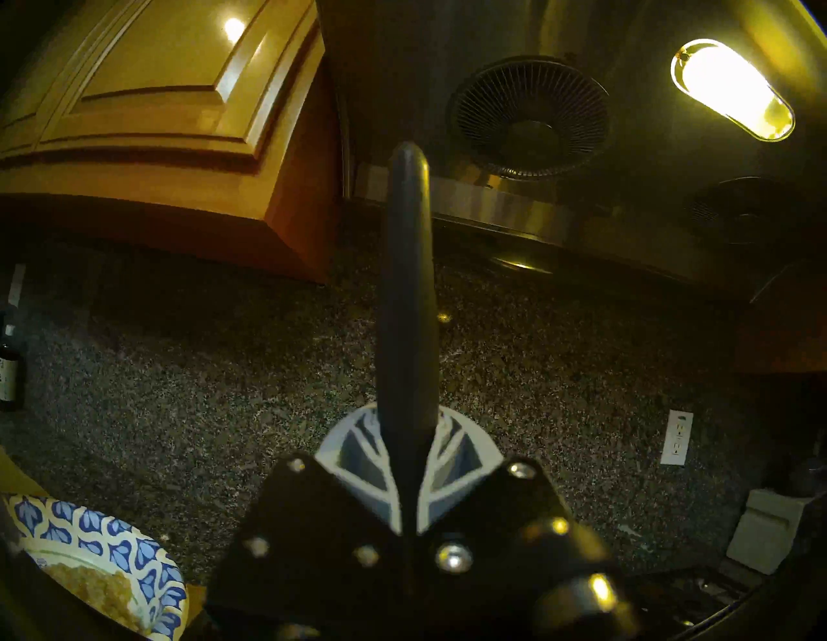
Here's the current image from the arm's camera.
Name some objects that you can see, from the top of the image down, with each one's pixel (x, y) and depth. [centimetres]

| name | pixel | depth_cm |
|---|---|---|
| stainless steel range hood | [566, 124] | 34.6 |
| white electrical outlet | [678, 431] | 55.9 |

